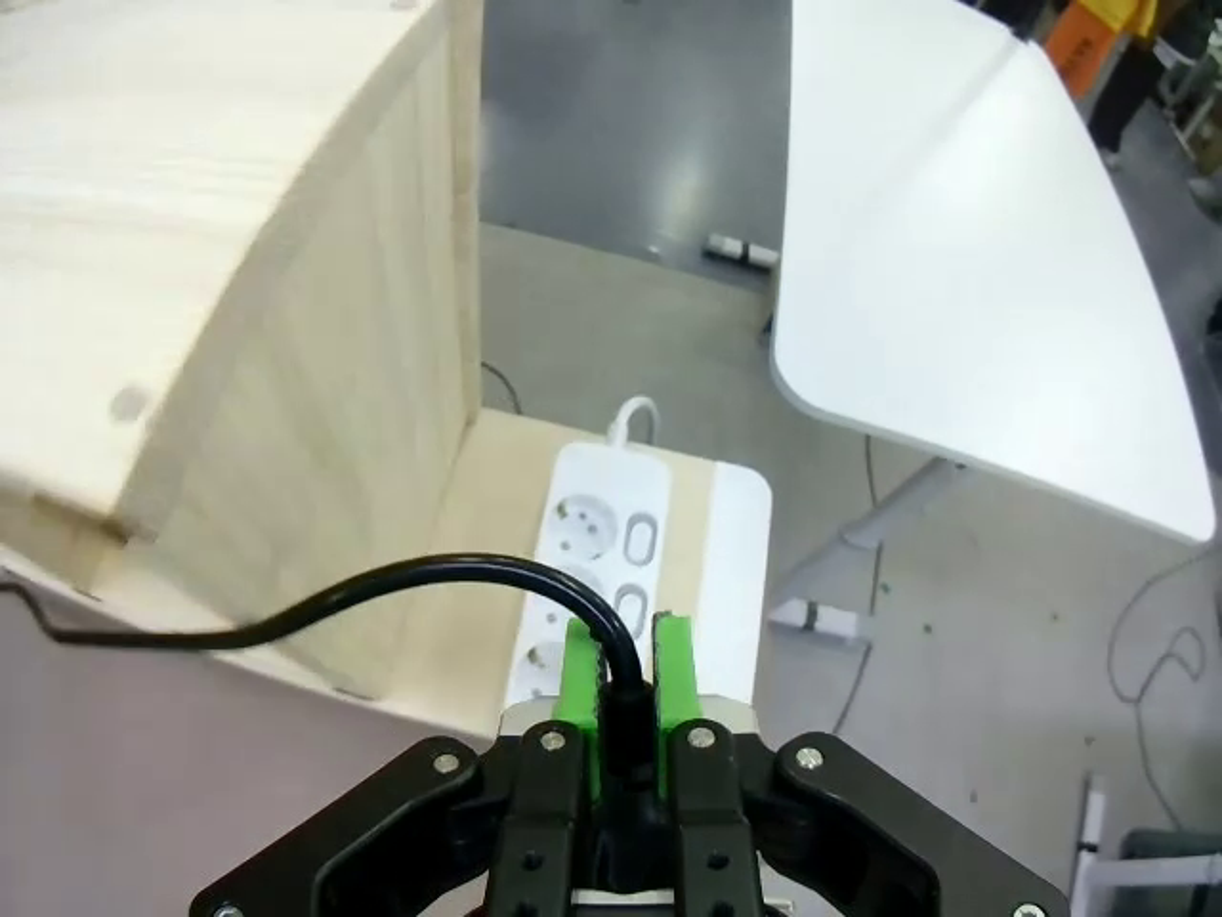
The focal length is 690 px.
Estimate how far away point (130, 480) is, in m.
0.101
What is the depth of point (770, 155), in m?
2.070
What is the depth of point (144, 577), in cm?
34.5
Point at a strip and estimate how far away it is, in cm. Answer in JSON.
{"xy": [728, 574], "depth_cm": 42.0}
